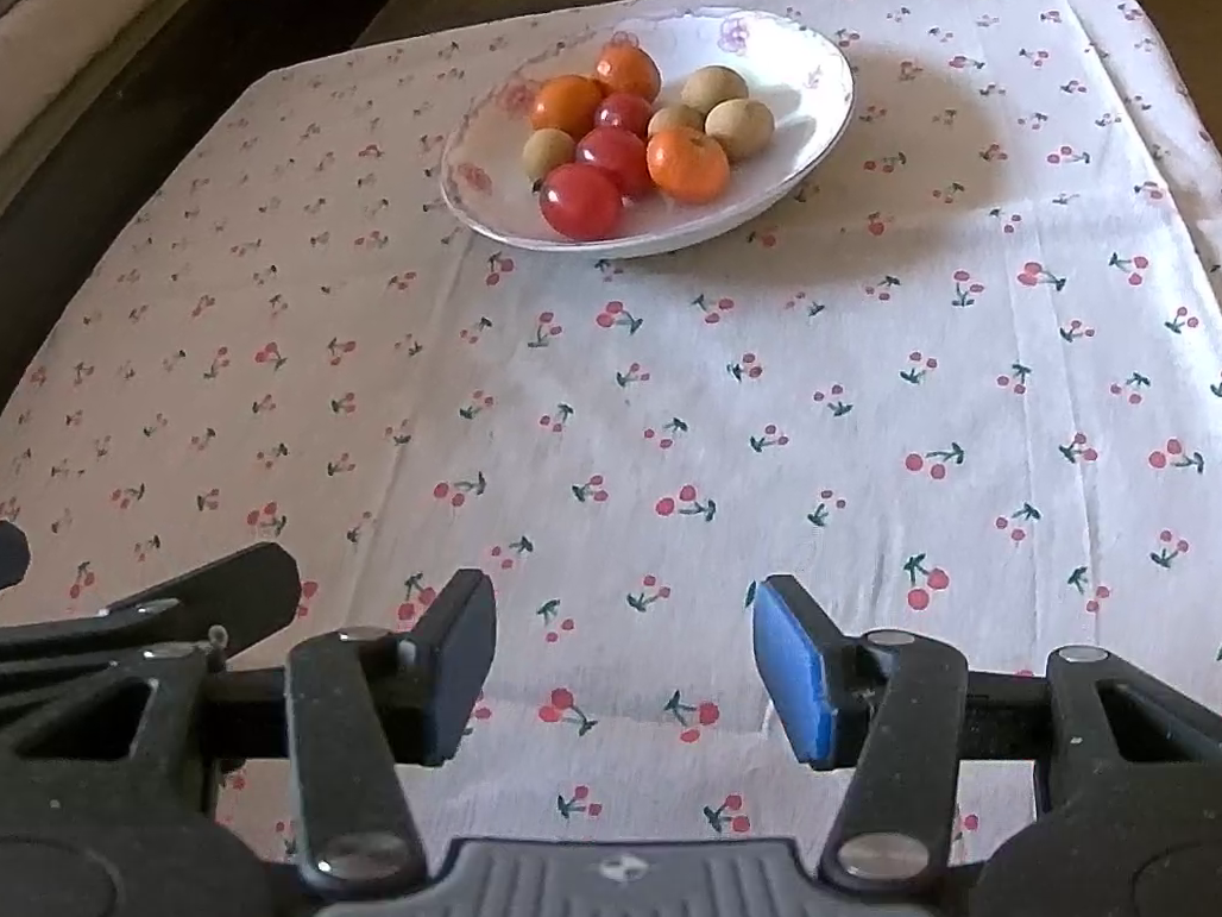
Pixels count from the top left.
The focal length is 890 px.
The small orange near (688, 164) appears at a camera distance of 35.0 cm.
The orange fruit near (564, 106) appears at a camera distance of 39.7 cm.
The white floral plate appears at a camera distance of 39.7 cm.
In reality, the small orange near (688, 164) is 3.3 cm wide.
